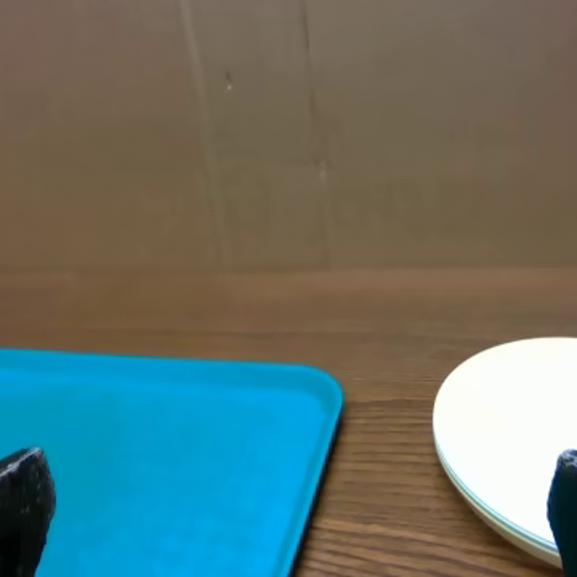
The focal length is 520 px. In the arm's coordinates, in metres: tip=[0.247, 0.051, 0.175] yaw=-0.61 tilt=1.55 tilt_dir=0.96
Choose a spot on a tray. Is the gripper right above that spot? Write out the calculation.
Tray: at (95, 449)
Going straight down, the gripper lands: below the picture
Offset right in the picture ≈ -0.178 m
Offset up in the picture ≈ 0.227 m
Picture right, in the arm's axes = (cos(yaw), sin(yaw)) = (cos(-0.61), sin(-0.61)) = (0.820, -0.573)
Picture up, in the arm's axes = (-sin(yaw), cos(yaw)) = (0.573, 0.820)
Move = offset right × picture right + offset up × picture up = -0.178 × (0.820, -0.573) + 0.227 × (0.573, 0.820) = (-0.016, 0.288) m
Target = tip + move = (0.247, 0.051) + (-0.016, 0.288) = (0.231, 0.339) m
Length of the move = √((-0.016)² + 0.288²) = 0.288 m
Lined up (within 0.02 m)? 0.288 ≥ 0.02, so no
